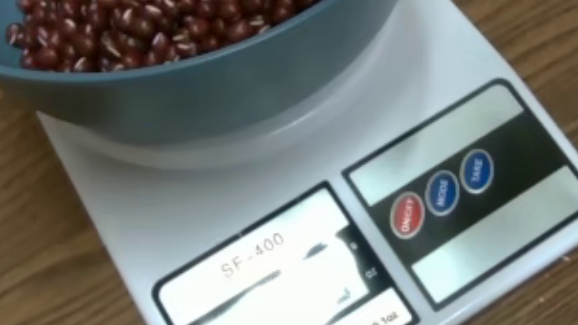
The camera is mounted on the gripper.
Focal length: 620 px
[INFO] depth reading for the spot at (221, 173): 216 millimetres
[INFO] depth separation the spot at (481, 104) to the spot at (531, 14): 39 millimetres
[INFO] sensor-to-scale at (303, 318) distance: 194 millimetres
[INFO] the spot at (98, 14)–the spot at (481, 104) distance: 129 millimetres
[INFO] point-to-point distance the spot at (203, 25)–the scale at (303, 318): 95 millimetres
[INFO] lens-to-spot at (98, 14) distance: 203 millimetres
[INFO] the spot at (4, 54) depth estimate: 213 millimetres
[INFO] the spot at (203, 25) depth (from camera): 195 millimetres
